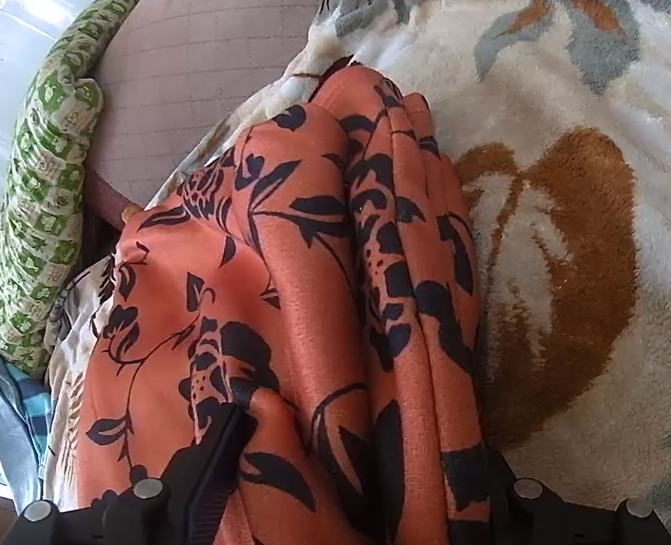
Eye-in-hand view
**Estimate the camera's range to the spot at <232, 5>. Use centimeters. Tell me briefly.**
Maybe 32.6 cm.

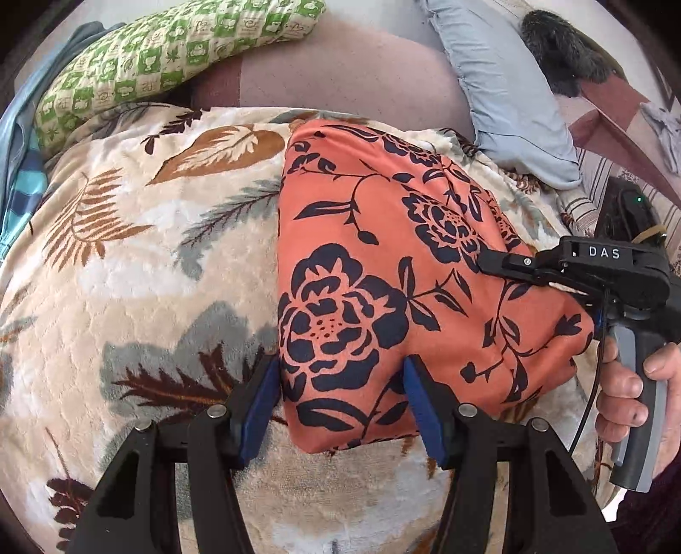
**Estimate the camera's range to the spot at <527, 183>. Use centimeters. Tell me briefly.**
Maybe 38.6 cm.

